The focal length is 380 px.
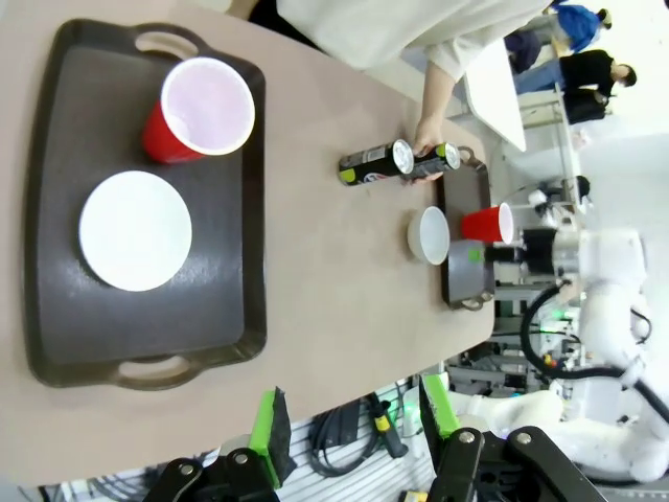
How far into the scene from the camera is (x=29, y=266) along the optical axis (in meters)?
0.289

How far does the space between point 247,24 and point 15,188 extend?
16.08 inches

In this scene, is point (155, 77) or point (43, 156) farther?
point (155, 77)

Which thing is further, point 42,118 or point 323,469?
point 323,469

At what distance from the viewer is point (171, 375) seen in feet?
1.343

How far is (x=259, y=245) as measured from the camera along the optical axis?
19.06 inches

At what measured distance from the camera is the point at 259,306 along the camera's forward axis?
0.484 metres

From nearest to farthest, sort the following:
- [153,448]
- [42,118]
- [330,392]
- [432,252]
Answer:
[42,118] → [153,448] → [330,392] → [432,252]

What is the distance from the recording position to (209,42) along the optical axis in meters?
0.455

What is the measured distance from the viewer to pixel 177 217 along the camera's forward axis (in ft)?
1.212

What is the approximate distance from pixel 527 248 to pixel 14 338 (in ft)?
2.438

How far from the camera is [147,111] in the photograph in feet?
1.297

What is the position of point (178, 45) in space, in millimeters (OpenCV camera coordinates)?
(-195, -282, 419)

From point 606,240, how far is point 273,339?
55.7 centimetres

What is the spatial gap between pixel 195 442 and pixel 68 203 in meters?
0.332

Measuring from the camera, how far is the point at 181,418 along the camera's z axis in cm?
42.4

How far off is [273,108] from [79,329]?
1.321 ft

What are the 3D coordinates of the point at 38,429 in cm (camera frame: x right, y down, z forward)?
(-29.6, 17.5, 28.1)

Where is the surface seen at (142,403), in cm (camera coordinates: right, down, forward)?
(-21.4, 16.8, 38.5)

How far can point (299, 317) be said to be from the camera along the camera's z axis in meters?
0.561

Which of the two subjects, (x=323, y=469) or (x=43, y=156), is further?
(x=323, y=469)

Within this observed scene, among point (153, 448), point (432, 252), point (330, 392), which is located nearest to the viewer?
point (153, 448)

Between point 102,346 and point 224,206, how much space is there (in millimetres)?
232
